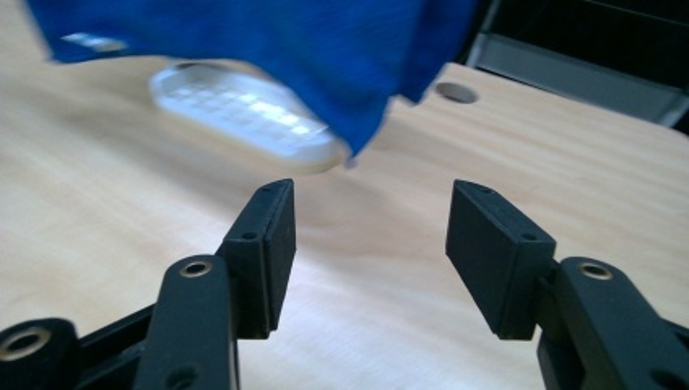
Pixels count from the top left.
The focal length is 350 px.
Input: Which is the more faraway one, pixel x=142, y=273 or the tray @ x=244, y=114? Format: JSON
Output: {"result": "tray @ x=244, y=114"}
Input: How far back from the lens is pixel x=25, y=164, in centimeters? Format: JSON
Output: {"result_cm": 22.9}
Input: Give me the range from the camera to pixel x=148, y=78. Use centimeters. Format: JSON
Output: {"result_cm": 33.1}
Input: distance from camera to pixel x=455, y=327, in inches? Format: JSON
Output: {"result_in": 7.2}
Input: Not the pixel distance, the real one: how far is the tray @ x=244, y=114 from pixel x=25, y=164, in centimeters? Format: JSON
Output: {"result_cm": 14.6}
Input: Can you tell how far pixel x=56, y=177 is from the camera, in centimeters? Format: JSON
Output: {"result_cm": 22.4}
